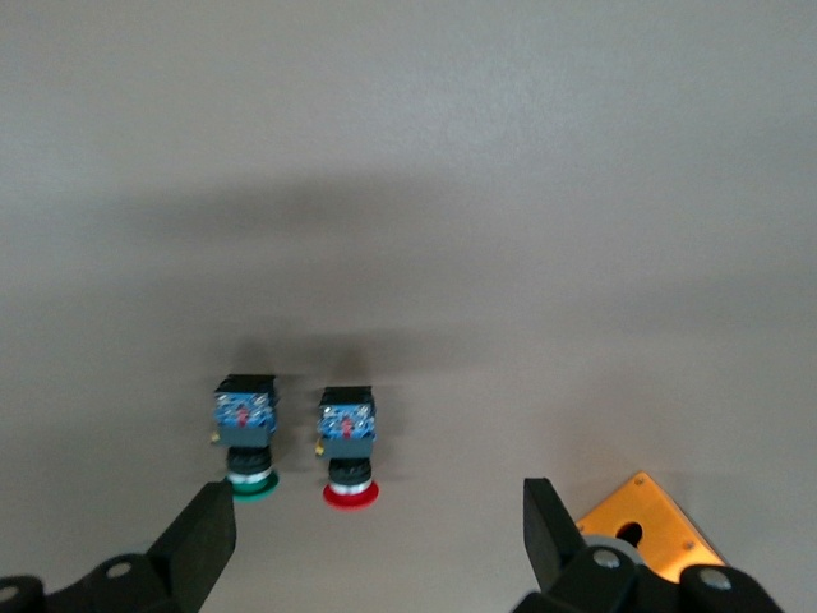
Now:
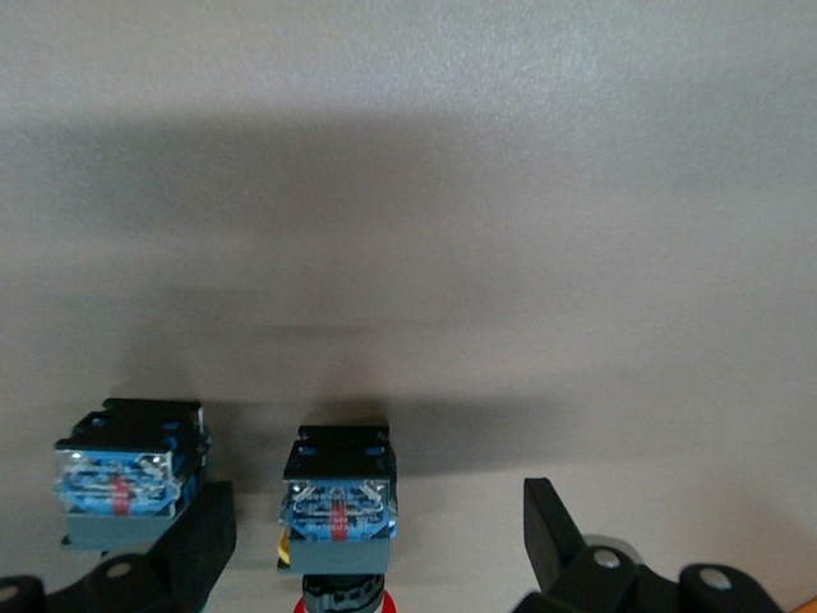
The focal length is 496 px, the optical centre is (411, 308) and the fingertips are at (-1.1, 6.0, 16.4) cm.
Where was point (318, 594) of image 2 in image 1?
[336, 468]
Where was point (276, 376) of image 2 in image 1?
[314, 359]
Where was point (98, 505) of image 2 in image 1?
[232, 421]
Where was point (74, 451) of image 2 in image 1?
[222, 394]
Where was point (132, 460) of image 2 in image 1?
[249, 397]
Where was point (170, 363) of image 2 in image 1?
[260, 355]
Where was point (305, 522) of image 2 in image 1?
[330, 429]
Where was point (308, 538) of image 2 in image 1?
[331, 437]
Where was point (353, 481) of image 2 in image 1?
[353, 405]
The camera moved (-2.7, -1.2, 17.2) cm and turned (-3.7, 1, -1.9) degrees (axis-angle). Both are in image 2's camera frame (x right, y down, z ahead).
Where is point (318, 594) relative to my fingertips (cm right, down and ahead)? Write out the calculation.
Same point in image 1: (336, 468)
Lens distortion: small
Without the rotation = (336, 468) rotated by (3.7, -1, 1.9) degrees = (324, 431)
Parallax in y = 431 - 594 = -163 px
Pixels from centre = 431 - 308 = 123 px
Depth = (focal length * move down - pixels from centre * move ahead) / parallax = (496 * (-1.2) - 123 * 17.2) / (-163) = (-595.2 - 2115.6) / (-163) = -2710.8 / (-163) = 16.6 cm
Right of the camera = (x - centre x) * depth / focal length = (318 - 411) * 16.6 / 496 = -3.1 cm
Down from the camera = (y - centre y) * depth / focal length = (594 - 308) * 16.6 / 496 = 9.6 cm
Offset = (right, down, depth) - fingertips = (-3.1, 9.6, 16.6) - (-1.1, 6.0, 16.4) = (-2.0, 3.6, 0.2) cm
If I closed now, would that point be between the fingertips? no
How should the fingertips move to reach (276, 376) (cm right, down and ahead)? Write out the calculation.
Same point in image 1: (314, 359)
Lens distortion: small
Without the rotation = (314, 359) rotated by (3.7, -1, 1.9) degrees = (304, 324)
Parallax in y = 324 - 376 = -52 px
Pixels from centre = 324 - 308 = 16 px
Depth = (focal length * move down - pixels from centre * move ahead) / parallax = (496 * (-1.2) - 16 * 17.2) / (-52) = (-595.2 - 275.2) / (-52) = -870.4 / (-52) = 16.7 cm
Right of the camera = (x - centre x) * depth / focal length = (276 - 411) * 16.7 / 496 = -4.5 cm
Down from the camera = (y - centre y) * depth / focal length = (376 - 308) * 16.7 / 496 = 2.3 cm
Offset = (right, down, depth) - fingertips = (-4.5, 2.3, 16.7) - (-1.1, 6.0, 16.4) = (-3.4, -3.7, 0.3) cm
If I closed now, would that point be between the fingertips? no
